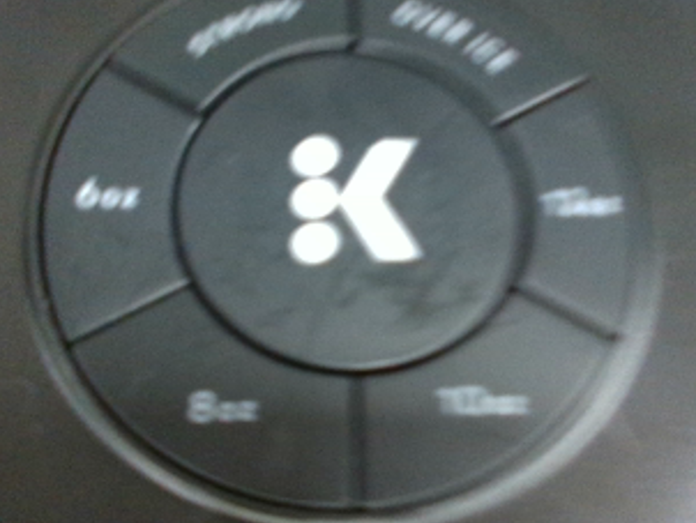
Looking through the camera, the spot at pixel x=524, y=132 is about 8.7 cm away.
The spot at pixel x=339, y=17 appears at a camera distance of 8.9 cm.
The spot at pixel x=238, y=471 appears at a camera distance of 7.1 cm.
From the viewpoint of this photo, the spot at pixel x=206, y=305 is 7.6 cm away.
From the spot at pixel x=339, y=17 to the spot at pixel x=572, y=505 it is 6.3 cm.
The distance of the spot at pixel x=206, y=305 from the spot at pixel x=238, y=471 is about 1.8 cm.
